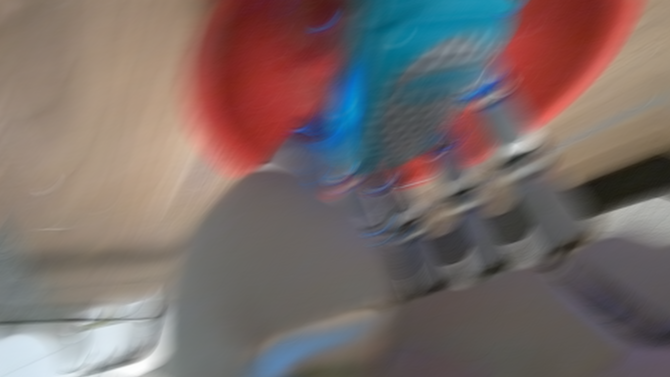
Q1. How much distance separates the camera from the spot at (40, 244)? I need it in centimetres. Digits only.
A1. 35.9

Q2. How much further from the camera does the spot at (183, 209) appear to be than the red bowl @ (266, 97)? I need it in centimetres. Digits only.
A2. 17.8

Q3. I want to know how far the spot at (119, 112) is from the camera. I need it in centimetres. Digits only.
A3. 19.0

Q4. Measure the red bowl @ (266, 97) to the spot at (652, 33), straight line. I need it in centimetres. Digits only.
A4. 24.7

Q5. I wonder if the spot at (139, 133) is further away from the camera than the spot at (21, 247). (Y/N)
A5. N.

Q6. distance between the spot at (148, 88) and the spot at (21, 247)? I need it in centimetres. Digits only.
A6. 31.4

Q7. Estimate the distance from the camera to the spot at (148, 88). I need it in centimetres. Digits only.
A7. 17.5

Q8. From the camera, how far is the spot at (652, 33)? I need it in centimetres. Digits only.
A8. 18.6

